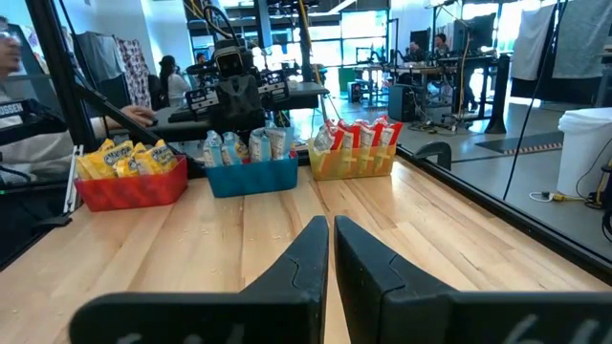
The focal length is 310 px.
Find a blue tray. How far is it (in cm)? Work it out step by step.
Location: (269, 176)
Opposite edges: (210, 183), (297, 173)
Apparent size = sqrt((297 - 210)^2 + (183 - 173)^2) = 88 px
Real size ≈ 16.8 cm
Distance = focal length * real size / apparent size = 310 * 16.8 / 88 = 59.2 cm
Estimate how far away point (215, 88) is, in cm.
53.6
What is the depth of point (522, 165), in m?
2.93
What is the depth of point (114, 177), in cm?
57.5
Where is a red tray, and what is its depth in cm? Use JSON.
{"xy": [141, 191], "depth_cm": 58.5}
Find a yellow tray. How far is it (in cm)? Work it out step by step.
Location: (358, 162)
Opposite edges: (310, 159), (391, 165)
Apparent size = sqrt((391 - 310)^2 + (165 - 159)^2) = 81 px
Real size ≈ 17.2 cm
Distance = focal length * real size / apparent size = 310 * 17.2 / 81 = 65.8 cm
